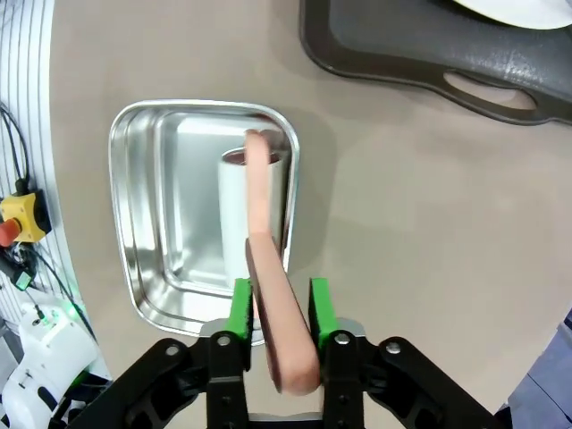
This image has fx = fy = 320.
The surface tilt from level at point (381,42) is 3°.
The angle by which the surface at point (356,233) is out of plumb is 90°.
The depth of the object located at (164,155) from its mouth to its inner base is 5.7 cm.
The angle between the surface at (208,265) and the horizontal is 1°.
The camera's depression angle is 67°.
